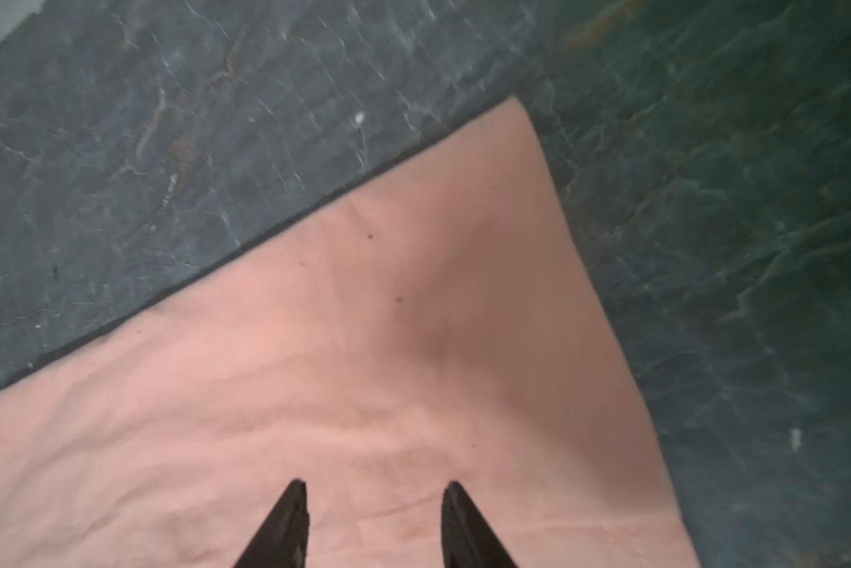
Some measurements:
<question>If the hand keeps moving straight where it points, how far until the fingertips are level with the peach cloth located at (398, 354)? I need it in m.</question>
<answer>0.052m</answer>
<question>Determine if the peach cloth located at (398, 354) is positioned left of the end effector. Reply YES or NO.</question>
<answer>NO</answer>
